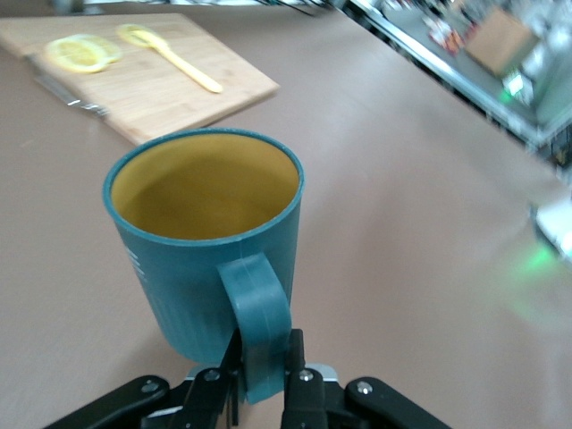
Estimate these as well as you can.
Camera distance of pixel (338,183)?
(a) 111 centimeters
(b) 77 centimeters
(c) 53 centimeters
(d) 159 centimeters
c
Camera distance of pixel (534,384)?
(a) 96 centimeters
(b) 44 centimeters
b
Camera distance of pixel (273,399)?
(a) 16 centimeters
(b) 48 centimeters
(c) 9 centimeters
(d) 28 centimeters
d
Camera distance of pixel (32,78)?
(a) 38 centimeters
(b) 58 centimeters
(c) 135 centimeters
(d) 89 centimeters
a
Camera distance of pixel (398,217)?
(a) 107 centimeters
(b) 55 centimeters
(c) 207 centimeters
b
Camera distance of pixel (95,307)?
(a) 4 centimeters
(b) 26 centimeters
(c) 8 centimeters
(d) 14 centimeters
b
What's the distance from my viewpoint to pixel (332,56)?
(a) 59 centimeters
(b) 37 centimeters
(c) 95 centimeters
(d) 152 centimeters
c
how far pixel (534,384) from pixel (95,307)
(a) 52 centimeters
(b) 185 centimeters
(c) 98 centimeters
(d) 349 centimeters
a
